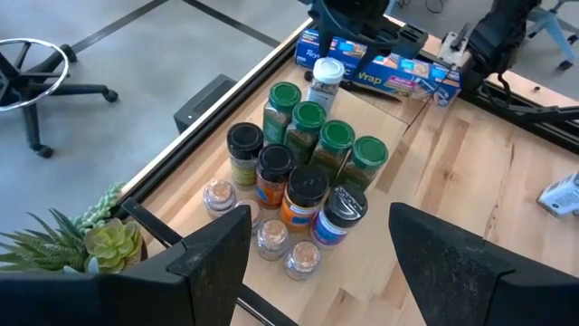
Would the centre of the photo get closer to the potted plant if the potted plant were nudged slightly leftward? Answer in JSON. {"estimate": "no"}
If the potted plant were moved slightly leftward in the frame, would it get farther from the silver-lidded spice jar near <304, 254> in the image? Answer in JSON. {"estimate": "yes"}
